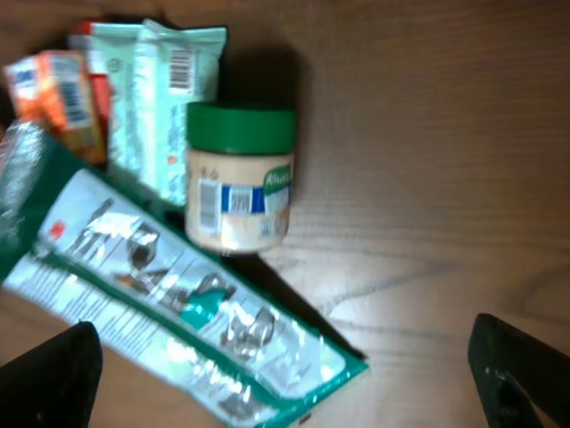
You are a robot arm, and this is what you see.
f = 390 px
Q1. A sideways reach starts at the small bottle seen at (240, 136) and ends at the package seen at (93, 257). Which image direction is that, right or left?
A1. left

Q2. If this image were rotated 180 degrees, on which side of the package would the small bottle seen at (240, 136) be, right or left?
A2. left

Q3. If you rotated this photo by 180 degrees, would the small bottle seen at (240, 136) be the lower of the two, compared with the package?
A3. yes

